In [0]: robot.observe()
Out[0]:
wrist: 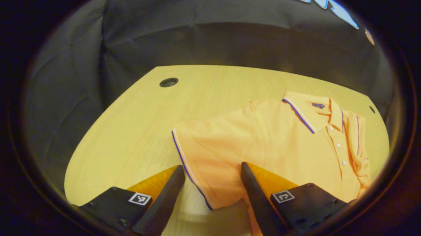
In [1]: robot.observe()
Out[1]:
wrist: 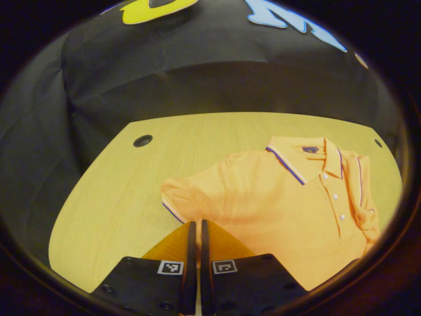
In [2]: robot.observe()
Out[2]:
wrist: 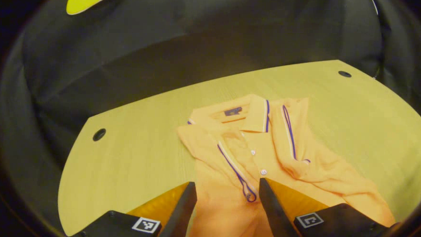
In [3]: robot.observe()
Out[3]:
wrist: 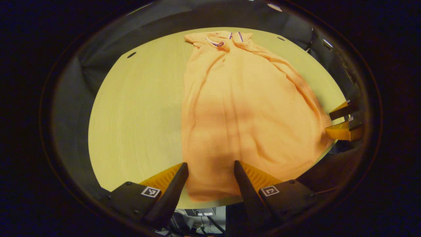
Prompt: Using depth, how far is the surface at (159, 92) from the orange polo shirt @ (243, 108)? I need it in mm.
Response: Approximately 181mm

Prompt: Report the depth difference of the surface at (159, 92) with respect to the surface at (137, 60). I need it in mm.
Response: Approximately -85mm

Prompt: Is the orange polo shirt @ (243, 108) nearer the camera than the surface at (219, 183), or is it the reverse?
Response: The surface at (219, 183)

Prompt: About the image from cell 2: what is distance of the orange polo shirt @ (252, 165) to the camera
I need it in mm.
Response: Approximately 214mm

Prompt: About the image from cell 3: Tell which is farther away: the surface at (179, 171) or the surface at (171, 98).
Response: The surface at (171, 98)

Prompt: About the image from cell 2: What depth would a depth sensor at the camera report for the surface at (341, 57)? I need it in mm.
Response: Approximately 491mm

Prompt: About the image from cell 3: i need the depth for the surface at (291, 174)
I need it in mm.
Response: Approximately 125mm

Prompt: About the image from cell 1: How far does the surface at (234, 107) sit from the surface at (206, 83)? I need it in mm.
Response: Approximately 123mm

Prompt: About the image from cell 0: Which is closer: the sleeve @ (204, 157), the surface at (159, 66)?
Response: The sleeve @ (204, 157)

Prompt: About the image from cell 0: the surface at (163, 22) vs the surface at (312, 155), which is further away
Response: The surface at (163, 22)

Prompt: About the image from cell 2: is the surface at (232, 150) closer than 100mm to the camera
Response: No

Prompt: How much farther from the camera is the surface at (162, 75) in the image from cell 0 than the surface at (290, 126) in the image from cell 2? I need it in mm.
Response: 135mm

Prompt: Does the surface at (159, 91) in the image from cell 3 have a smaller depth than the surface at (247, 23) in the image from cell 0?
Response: Yes

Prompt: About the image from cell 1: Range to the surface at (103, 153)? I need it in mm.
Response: Approximately 324mm

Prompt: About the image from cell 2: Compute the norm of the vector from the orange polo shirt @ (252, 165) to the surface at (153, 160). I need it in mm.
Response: Approximately 194mm

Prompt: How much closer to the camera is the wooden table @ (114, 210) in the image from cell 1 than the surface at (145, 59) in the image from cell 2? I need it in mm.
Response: 247mm

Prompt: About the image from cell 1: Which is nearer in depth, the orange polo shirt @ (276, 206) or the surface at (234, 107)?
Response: The orange polo shirt @ (276, 206)

